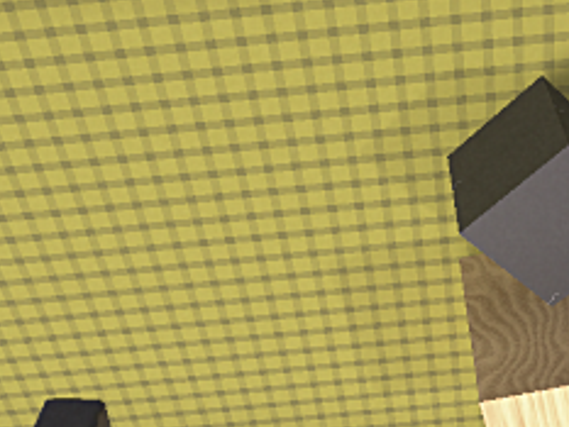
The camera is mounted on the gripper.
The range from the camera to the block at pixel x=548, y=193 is 20.8 centimetres.
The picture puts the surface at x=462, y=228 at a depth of 21.7 centimetres.
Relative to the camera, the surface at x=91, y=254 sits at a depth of 28.1 centimetres.
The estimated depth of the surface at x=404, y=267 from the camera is 27.4 centimetres.
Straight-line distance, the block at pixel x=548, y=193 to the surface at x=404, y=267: 7.6 centimetres.
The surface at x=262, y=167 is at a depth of 25.6 centimetres.
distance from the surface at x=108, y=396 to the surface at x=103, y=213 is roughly 8.2 centimetres
